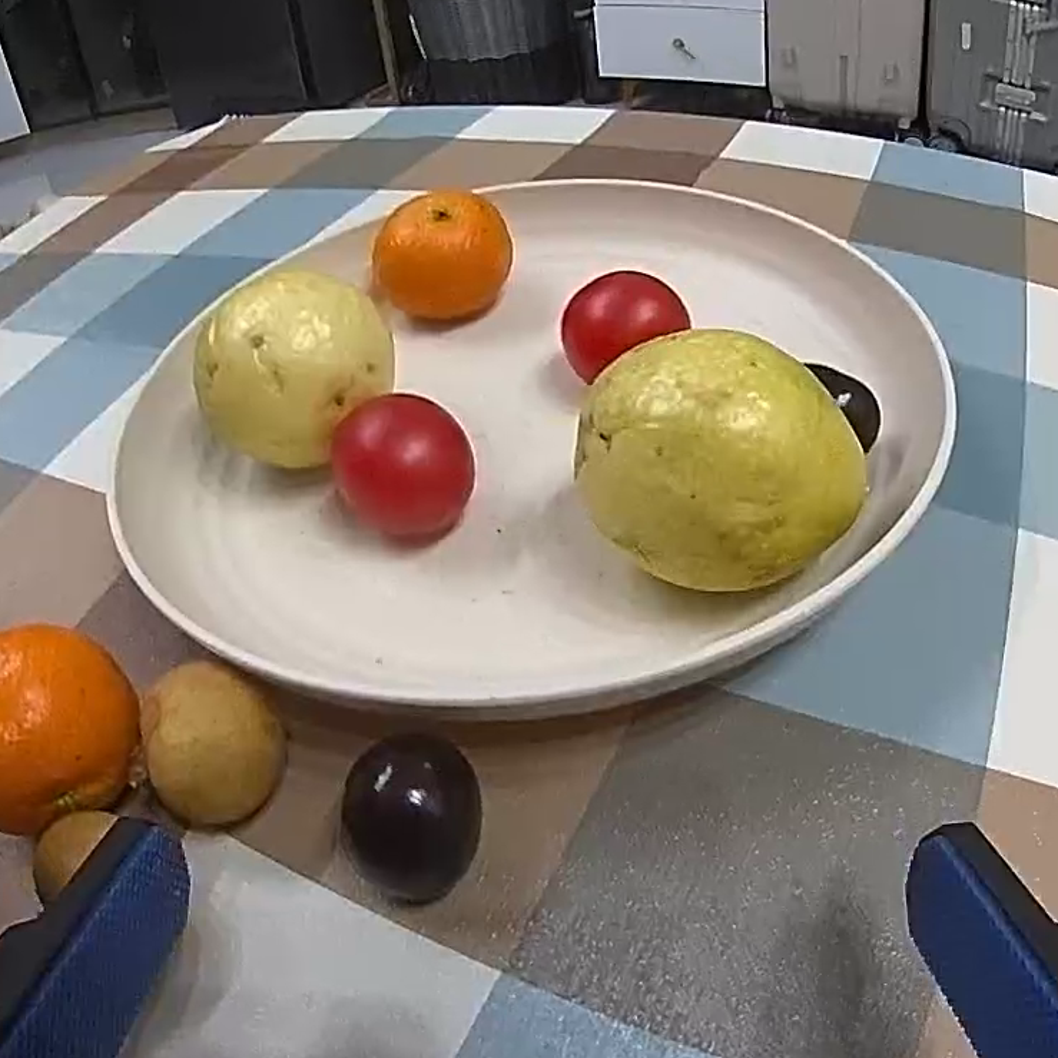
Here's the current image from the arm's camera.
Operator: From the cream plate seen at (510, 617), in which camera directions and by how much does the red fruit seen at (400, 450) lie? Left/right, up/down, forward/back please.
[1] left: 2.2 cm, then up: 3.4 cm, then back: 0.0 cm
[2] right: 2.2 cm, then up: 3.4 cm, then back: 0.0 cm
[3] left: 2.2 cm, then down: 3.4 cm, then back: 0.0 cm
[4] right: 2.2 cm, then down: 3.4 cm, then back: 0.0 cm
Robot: 1
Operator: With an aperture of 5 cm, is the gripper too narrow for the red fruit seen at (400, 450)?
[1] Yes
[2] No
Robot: 2
